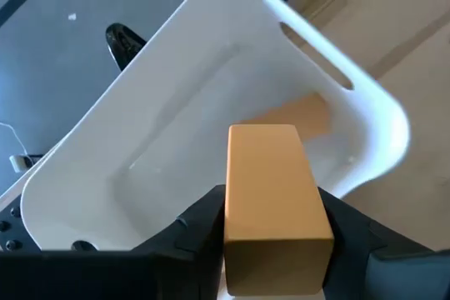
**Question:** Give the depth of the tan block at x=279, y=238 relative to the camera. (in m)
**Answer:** 0.074

